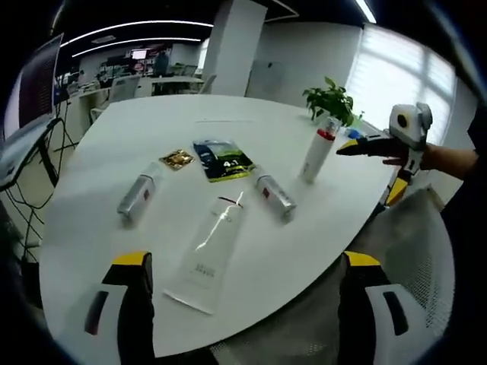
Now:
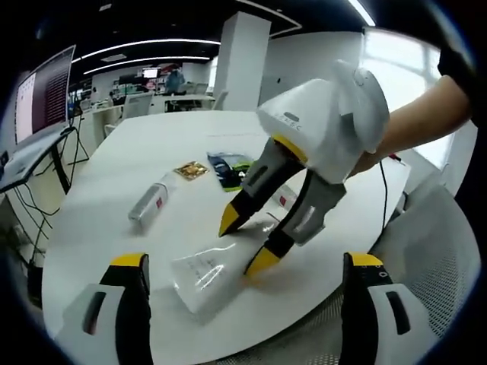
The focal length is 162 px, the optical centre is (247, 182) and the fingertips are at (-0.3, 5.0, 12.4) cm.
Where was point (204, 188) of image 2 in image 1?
[190, 178]
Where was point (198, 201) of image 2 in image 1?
[185, 191]
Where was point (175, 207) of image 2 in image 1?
[162, 198]
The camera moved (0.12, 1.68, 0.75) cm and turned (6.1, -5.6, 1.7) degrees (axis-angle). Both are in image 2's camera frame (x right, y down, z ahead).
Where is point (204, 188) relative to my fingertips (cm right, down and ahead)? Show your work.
Same point in image 1: (190, 178)
Lens distortion: small
Corrected for the turn = (190, 178) rotated by (-6.1, 5.6, -1.7) degrees = (207, 197)
Disparity in y = 197 - 188 = 9 px, too small to triangulate
Depth ~ 30.6 cm
Right of the camera ~ -8.3 cm
Down from the camera ~ 1.0 cm
From the fingertips = (right, down, depth) - fingertips = (-8.3, 1.0, 30.6) - (-0.3, 5.0, 12.4) = (-8.0, -4.0, 18.2) cm
Between the fingers? no
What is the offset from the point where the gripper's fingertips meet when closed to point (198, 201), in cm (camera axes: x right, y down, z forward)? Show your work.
Same point in image 1: (185, 191)
Lens distortion: small
Corrected for the turn = (185, 191) rotated by (-6.1, 5.6, -1.7) degrees = (202, 209)
Disparity in y = 209 - 201 = 8 px, too small to triangulate
Depth ~ 27.2 cm
Right of the camera ~ -8.4 cm
Down from the camera ~ 3.2 cm
From the fingertips = (right, down, depth) - fingertips = (-8.4, 3.2, 27.2) - (-0.3, 5.0, 12.4) = (-8.1, -1.8, 14.8) cm
Between the fingers? no
